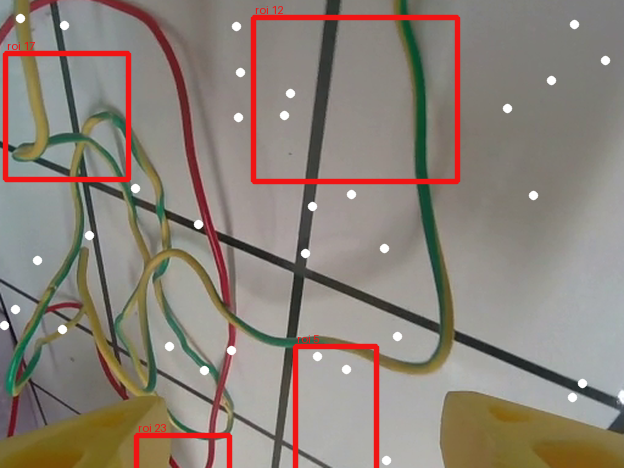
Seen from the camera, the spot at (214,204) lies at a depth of 16.4 cm.
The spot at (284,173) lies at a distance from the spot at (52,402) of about 29.4 cm.
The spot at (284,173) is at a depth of 14.5 cm.
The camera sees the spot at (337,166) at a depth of 13.5 cm.
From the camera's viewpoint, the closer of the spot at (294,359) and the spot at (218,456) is the spot at (294,359).
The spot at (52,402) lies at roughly 33.4 cm from the camera.
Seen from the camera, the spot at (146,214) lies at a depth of 18.5 cm.
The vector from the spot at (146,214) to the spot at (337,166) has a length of 8.7 cm.
